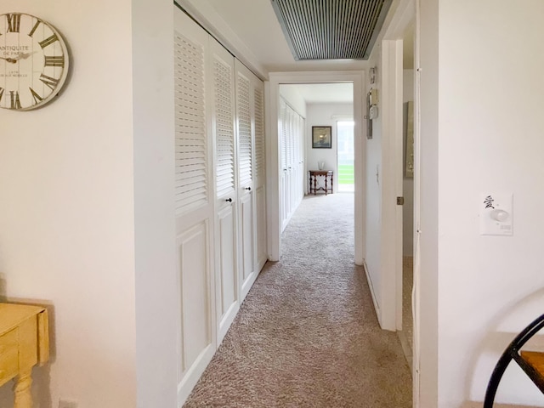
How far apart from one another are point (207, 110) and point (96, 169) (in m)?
1.06

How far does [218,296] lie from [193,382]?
0.56 m

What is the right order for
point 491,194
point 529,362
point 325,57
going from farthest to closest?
1. point 325,57
2. point 491,194
3. point 529,362

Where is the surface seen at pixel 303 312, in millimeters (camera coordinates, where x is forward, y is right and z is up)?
(2922, 233, -813)

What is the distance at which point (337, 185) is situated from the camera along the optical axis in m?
10.2

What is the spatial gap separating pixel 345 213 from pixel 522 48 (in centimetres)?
615

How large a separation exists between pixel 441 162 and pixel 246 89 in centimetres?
231

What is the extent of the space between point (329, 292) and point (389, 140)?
1451 millimetres

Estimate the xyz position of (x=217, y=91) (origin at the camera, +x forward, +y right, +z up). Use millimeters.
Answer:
(2398, -338, 693)

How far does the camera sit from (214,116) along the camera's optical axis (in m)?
2.30

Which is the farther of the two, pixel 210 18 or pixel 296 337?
pixel 296 337

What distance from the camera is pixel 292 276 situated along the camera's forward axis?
3.76 m

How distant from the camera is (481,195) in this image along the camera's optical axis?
3.84ft

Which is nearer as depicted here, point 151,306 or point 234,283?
point 151,306

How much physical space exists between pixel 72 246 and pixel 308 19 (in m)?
1.87

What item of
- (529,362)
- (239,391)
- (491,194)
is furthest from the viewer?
(239,391)

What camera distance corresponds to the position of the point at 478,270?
119 centimetres

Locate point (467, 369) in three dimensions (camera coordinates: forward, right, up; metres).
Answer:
(1.22, 0.61, -0.52)

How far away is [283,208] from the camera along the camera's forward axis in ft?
19.7

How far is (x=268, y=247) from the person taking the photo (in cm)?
425

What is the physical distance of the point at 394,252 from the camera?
255 centimetres

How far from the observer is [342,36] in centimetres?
267
